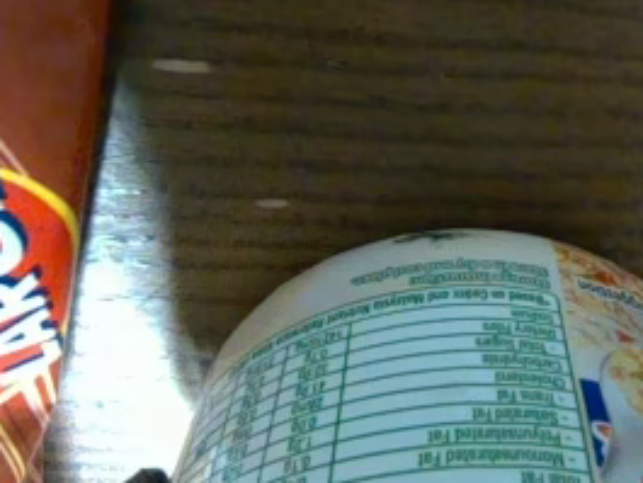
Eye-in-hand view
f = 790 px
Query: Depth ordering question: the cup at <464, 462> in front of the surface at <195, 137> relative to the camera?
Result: Yes
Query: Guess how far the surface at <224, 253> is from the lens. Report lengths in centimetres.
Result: 9.5 centimetres
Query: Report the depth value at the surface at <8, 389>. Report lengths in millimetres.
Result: 92 millimetres
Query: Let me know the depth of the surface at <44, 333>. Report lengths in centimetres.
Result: 9.2 centimetres
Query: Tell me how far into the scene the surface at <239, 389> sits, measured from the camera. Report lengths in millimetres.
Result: 80 millimetres
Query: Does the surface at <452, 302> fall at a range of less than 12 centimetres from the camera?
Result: Yes
